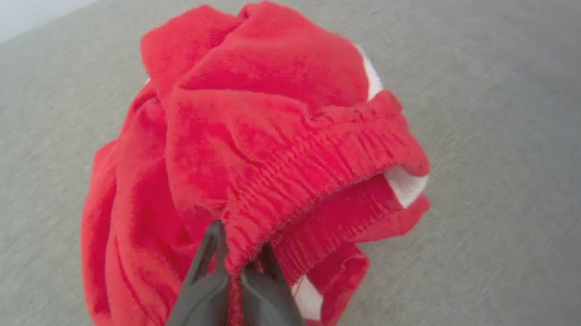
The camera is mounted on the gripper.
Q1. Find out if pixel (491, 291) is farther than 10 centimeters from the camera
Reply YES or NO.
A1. YES

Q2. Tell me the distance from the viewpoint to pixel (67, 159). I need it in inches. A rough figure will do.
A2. 8 inches

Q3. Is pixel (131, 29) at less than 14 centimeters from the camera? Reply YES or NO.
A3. NO

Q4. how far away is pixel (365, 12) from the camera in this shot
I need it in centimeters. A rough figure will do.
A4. 32 centimeters

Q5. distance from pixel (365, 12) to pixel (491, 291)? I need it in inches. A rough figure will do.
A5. 10 inches

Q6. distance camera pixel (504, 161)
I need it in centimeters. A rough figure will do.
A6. 24 centimeters

